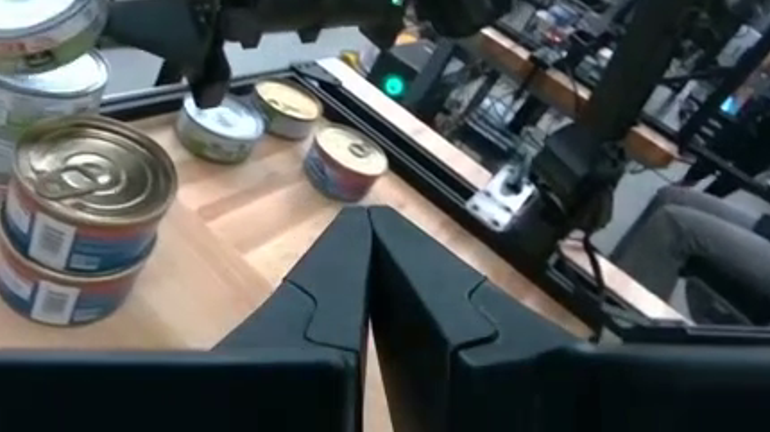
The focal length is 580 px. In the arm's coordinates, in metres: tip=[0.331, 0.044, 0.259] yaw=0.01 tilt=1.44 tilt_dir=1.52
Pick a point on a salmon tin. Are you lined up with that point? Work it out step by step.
Salmon tin: pixel (94, 172)
Spot straight below the gripper: below the picture
Gap right in the picture ~ -0.076 m
Gap up in the picture ~ 0.170 m
Picture right, in the arm's axes = (cos(yaw), sin(yaw)) = (cos(0.01), sin(0.01)) = (1.000, 0.010)
Picture up, in the arm's axes = (-sin(yaw), cos(yaw)) = (-0.010, 1.000)
Move = gap right * picture right + gap up * picture up = -0.076 * (1.000, 0.010) + 0.170 * (-0.010, 1.000) = (-0.078, 0.169) m
Target = tip + move = (0.331, 0.044) + (-0.078, 0.169) = (0.253, 0.213) m
Distance to move = sqrt((-0.078)**2 + 0.169**2) = 0.186 m
Lined up (within 0.02 m)? 0.186 >= 0.02, so no
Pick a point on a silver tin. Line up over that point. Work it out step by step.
Silver tin: pixel (22, 15)
Spot straight below the gripper: below the picture
Gap right in the picture ~ -0.136 m
Gap up in the picture ~ 0.194 m
Picture right, in the arm's axes = (cos(yaw), sin(yaw)) = (cos(0.01), sin(0.01)) = (1.000, 0.010)
Picture up, in the arm's axes = (-sin(yaw), cos(yaw)) = (-0.010, 1.000)
Move = gap right * picture right + gap up * picture up = -0.136 * (1.000, 0.010) + 0.194 * (-0.010, 1.000) = (-0.138, 0.193) m
Target = tip + move = (0.331, 0.044) + (-0.138, 0.193) = (0.193, 0.237) m
Distance to move = sqrt((-0.138)**2 + 0.193**2) = 0.237 m
Already lined up (within 0.02 m)? 0.237 >= 0.02, so no
